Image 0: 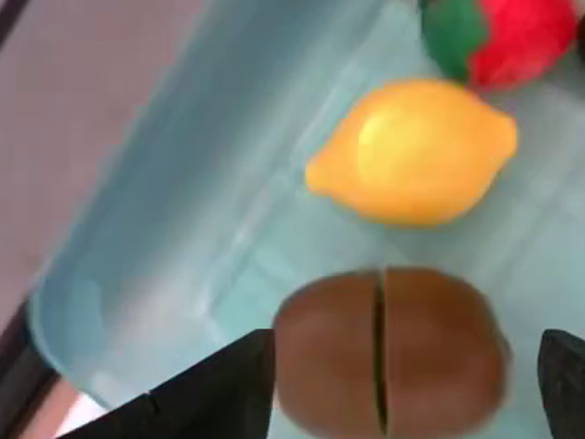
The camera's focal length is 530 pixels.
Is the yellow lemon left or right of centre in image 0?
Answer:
right
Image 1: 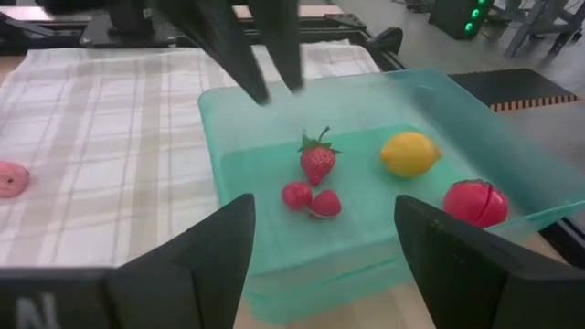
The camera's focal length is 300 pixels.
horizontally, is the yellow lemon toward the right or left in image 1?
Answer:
right
